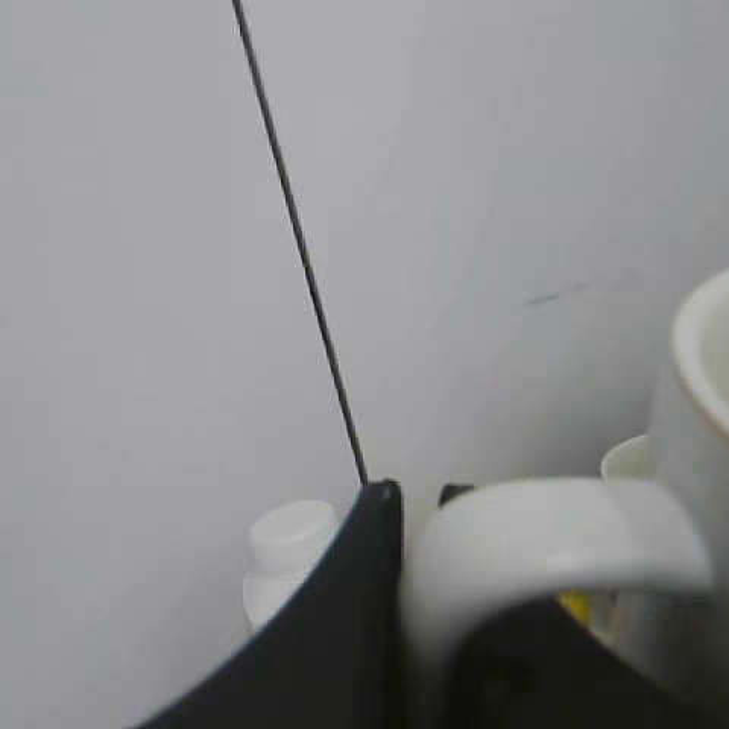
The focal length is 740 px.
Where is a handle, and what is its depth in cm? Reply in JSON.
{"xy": [514, 542], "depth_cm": 7.7}
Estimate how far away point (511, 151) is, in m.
0.426
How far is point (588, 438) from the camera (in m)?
0.474
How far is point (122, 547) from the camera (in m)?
0.390
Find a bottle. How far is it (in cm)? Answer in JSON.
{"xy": [290, 538], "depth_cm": 33.4}
